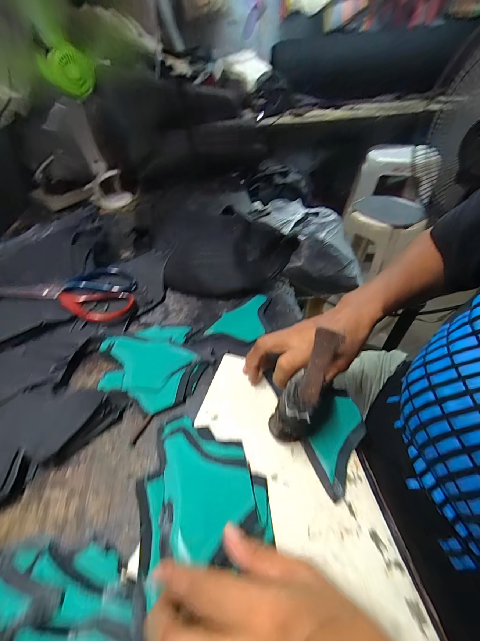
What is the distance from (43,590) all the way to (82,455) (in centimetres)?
10.6

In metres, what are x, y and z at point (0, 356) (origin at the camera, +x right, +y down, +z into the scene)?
(-0.316, 0.048, 0.352)

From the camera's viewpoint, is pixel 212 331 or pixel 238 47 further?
pixel 238 47

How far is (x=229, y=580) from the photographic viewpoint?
15.7 cm

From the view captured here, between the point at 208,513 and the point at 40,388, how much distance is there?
25.8 centimetres

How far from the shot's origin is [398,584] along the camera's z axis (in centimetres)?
19.8

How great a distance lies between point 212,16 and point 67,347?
1.546 m

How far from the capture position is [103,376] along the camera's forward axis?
35.8cm

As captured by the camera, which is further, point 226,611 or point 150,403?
point 150,403

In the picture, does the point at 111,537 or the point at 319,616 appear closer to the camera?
the point at 319,616

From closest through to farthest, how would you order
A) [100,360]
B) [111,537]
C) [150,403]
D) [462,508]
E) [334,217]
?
[462,508]
[111,537]
[150,403]
[100,360]
[334,217]

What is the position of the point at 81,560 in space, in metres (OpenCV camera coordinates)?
(-0.138, 0.209, 0.232)

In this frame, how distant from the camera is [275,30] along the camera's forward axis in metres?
1.475

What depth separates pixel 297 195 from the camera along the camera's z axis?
1.267 metres

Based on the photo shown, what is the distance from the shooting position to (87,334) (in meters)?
0.380

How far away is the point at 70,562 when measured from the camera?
0.231 meters

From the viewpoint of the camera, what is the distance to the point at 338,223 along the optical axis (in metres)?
0.922

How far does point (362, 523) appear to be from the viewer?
0.746 feet

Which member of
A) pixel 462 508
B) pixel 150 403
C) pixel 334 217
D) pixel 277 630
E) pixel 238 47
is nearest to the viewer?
pixel 277 630

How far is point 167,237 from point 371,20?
177.2 centimetres

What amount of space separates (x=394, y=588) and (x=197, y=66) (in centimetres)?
198.3

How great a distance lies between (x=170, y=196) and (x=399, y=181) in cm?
149.4

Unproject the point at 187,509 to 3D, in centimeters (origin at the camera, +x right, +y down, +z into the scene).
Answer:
(-4.4, 15.9, 22.5)
